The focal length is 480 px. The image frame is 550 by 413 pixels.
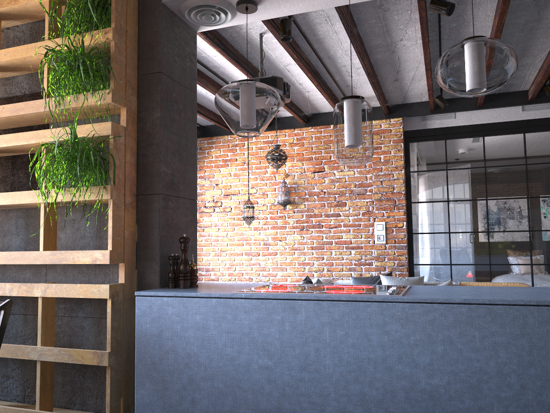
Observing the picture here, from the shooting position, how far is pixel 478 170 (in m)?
5.57

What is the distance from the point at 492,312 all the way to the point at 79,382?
217 centimetres

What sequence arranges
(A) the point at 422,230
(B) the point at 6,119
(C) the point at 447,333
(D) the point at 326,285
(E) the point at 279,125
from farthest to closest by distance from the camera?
(E) the point at 279,125 → (A) the point at 422,230 → (B) the point at 6,119 → (D) the point at 326,285 → (C) the point at 447,333

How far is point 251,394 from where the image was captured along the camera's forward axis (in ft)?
6.85

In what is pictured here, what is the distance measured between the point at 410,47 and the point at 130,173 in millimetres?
2720

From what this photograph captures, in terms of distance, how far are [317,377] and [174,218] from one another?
1.20m

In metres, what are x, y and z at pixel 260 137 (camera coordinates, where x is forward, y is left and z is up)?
(6.31, 0.19, 0.96)

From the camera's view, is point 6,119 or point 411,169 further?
point 411,169

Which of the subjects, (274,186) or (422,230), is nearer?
(422,230)

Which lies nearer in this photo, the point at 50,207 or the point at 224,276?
the point at 50,207

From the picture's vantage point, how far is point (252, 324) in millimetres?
2108

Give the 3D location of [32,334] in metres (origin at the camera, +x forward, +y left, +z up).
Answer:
(2.79, 1.42, -0.73)

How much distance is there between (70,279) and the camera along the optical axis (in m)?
2.72

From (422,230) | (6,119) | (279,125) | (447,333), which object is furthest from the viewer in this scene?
(279,125)

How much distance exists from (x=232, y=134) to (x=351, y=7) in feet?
10.7

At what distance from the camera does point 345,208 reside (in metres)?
5.86

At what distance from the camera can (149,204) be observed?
2.58m

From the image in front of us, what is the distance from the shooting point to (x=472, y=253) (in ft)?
18.1

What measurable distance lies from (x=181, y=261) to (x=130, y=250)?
294 mm

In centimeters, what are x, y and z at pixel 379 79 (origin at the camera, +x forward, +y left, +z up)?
(485, -106, 132)

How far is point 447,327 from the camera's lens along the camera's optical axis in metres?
1.84

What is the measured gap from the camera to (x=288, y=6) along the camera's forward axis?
272cm

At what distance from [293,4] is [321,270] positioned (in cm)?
378
